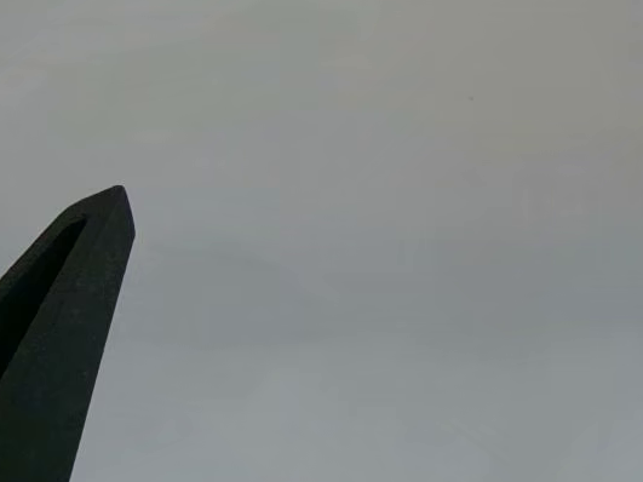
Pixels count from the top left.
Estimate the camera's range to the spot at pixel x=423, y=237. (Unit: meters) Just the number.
0.39
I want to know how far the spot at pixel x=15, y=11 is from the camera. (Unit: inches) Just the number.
23
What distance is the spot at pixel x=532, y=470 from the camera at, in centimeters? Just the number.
30
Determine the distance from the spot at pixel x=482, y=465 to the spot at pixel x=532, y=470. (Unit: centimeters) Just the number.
2
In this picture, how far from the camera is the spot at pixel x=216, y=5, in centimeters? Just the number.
58
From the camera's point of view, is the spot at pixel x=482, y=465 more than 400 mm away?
no
